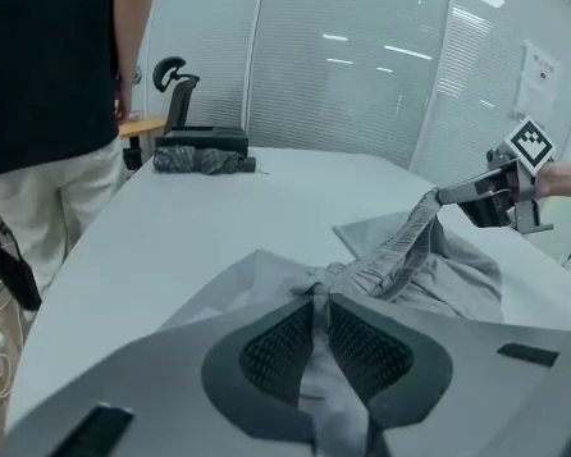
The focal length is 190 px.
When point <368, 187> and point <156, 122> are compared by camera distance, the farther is point <156, 122>.
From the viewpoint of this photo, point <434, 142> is 31.6 inches away.
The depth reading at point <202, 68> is 40.5 inches.
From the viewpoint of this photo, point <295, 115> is 40.1 inches away.
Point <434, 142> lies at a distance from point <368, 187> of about 29.5 inches.
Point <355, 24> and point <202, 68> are 39.9 inches apart.
